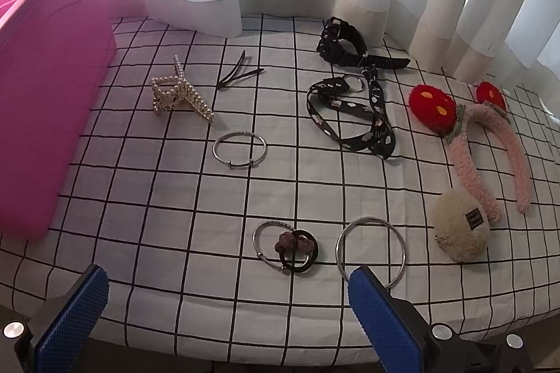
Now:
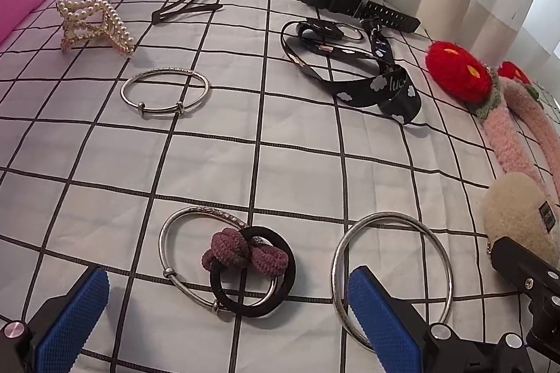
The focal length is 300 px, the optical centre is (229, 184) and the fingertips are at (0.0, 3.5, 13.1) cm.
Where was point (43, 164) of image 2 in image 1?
[175, 201]
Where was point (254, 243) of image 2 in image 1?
[298, 238]
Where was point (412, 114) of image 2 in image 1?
[388, 153]
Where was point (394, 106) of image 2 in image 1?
[377, 148]
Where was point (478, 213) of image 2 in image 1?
[431, 212]
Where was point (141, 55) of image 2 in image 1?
[217, 120]
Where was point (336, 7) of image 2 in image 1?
[344, 62]
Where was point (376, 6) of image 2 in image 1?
[373, 57]
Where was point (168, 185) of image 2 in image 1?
[252, 209]
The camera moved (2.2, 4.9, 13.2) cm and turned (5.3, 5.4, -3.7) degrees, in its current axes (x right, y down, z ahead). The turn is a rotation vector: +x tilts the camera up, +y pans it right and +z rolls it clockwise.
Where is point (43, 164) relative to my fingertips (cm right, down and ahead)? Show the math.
Same point in image 1: (175, 201)
Lens distortion: too large to triangulate
Estimated depth ≈ 14.3 cm
Right of the camera ≈ -10.3 cm
Down from the camera ≈ -1.1 cm
From the fingertips = (right, down, depth) - fingertips = (-10.3, -1.1, 14.3) - (0.0, 3.5, 13.1) = (-10.3, -4.6, 1.2) cm
Would the fingertips close on that exact spot? no
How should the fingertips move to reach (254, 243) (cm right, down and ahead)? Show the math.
Same point in image 1: (298, 238)
Lens distortion: small
Corrected for the turn = (298, 238) rotated by (-5.3, -5.4, 3.7) degrees = (265, 270)
Parallax in y = 270 - 243 = 27 px
Pixels from centre = 270 - 184 = 86 px
Depth = (focal length · move down - pixels from centre · move ahead) / parallax = (300 · 4.9 - 86 · 13.2) / 27 = (1470 - 1135.2) / 27 = 334.8 / 27 = 12.4 cm
Right of the camera = (x - centre x) · depth / focal length = (254 - 229) · 12.4 / 300 = 1.0 cm
Down from the camera = (y - centre y) · depth / focal length = (243 - 184) · 12.4 / 300 = 2.4 cm
From the fingertips = (right, down, depth) - fingertips = (1.0, 2.4, 12.4) - (0.0, 3.5, 13.1) = (1.0, -1.1, -0.7) cm
Would the fingertips close on that exact spot? maybe
